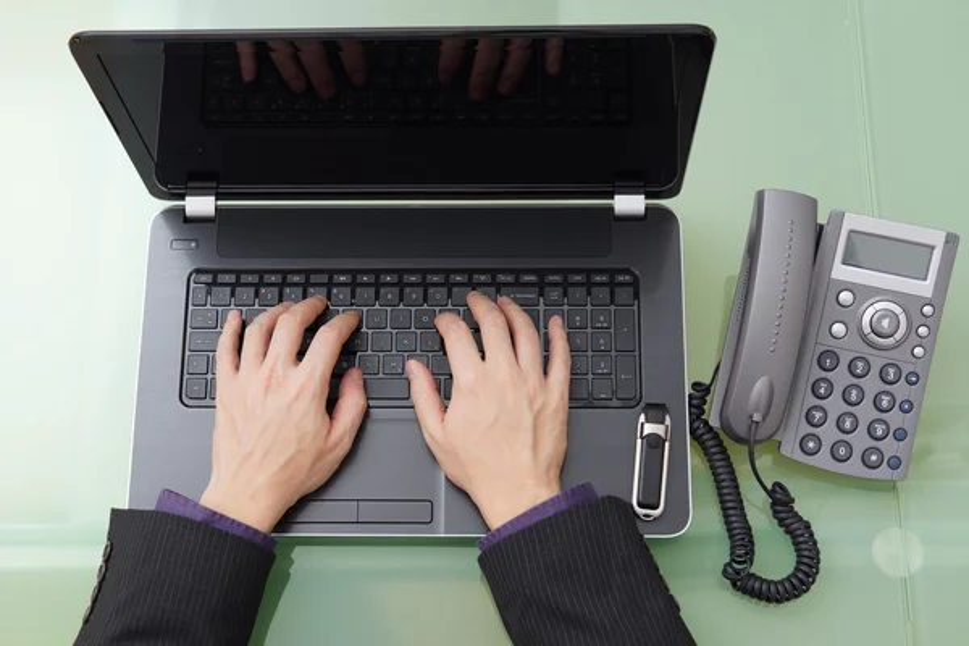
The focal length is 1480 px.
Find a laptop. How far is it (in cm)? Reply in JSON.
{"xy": [414, 234], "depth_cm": 113.5}
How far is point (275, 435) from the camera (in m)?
1.06
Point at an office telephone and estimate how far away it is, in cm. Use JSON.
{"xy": [819, 362], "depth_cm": 109.7}
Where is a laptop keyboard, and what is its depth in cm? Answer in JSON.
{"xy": [417, 331], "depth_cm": 110.9}
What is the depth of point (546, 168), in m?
1.12
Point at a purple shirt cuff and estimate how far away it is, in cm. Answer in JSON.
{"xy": [212, 519], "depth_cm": 102.4}
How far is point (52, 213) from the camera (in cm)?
118.6
